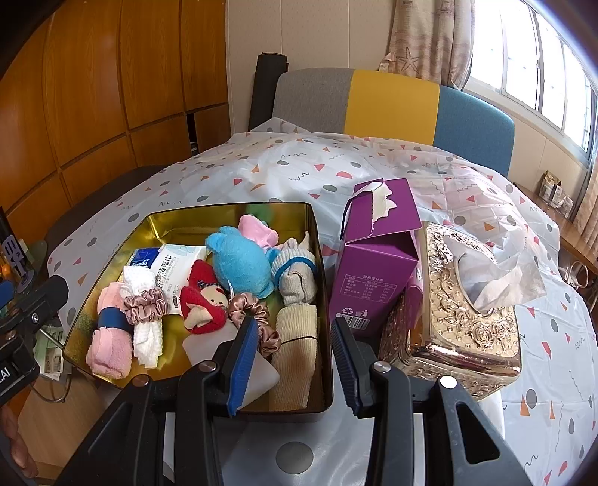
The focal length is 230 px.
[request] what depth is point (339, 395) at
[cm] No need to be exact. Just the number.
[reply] 18
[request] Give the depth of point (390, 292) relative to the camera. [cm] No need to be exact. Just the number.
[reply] 18
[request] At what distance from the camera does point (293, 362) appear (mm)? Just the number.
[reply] 182
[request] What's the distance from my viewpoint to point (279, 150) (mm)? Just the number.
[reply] 570
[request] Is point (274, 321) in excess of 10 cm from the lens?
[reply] yes
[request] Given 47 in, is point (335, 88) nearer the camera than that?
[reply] yes
